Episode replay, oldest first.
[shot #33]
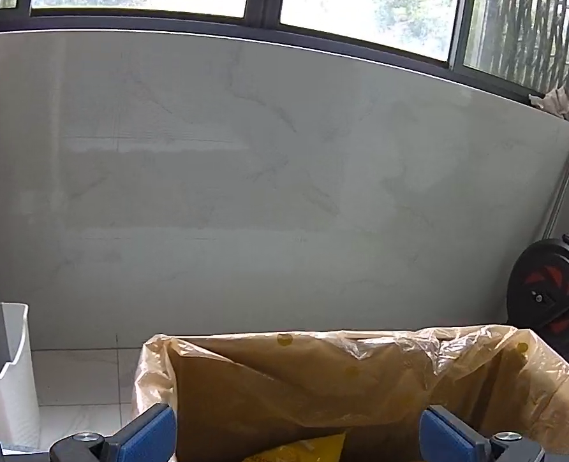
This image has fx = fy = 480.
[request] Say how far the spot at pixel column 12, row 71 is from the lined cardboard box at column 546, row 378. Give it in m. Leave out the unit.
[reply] 1.35
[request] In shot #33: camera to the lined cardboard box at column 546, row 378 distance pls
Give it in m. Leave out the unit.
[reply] 0.31
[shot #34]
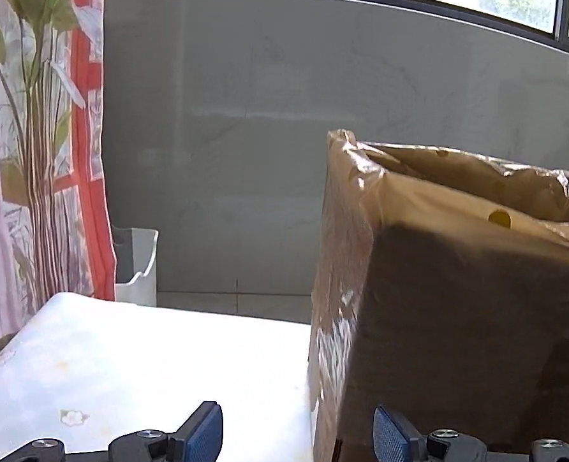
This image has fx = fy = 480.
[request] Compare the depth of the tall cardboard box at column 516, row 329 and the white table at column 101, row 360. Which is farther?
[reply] white table
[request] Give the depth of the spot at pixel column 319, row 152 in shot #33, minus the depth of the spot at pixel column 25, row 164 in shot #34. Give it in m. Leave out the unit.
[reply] 0.96
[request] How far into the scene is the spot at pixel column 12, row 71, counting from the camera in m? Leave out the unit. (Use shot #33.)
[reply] 1.10
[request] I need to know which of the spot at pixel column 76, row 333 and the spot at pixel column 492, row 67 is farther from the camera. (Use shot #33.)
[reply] spot at pixel column 492, row 67
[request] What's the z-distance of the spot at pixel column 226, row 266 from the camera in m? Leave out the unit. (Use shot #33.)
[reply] 1.50
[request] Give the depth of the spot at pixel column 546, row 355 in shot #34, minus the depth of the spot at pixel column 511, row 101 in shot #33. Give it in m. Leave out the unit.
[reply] -1.41
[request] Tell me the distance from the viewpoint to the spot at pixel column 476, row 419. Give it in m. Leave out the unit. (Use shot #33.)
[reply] 0.36
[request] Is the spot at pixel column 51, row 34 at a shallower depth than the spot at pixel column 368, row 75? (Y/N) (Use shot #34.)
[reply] Y
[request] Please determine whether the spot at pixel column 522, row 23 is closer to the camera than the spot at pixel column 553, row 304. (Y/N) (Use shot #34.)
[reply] N
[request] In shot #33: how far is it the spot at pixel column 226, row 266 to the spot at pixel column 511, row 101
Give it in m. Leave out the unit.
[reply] 1.21
